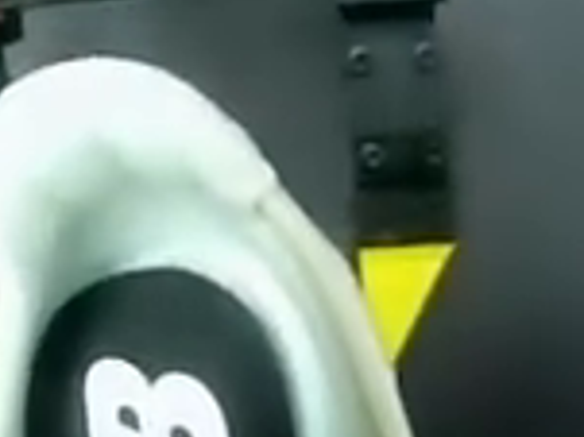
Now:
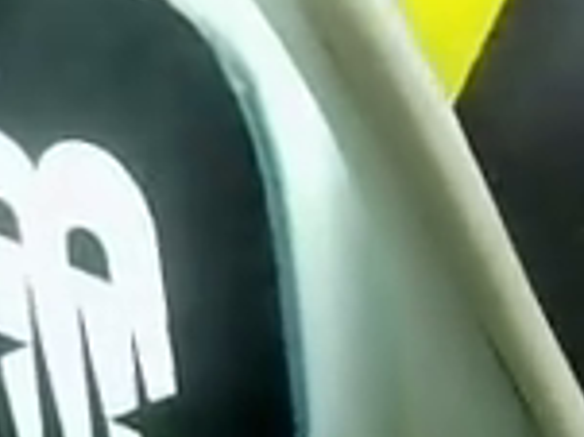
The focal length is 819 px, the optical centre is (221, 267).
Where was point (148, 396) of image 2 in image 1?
out of view
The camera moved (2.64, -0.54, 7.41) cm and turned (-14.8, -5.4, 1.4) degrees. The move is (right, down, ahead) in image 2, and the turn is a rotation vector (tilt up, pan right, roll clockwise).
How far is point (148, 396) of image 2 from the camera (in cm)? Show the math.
In image 1: out of view, so can't triangulate
Depth ≈ 10.9 cm
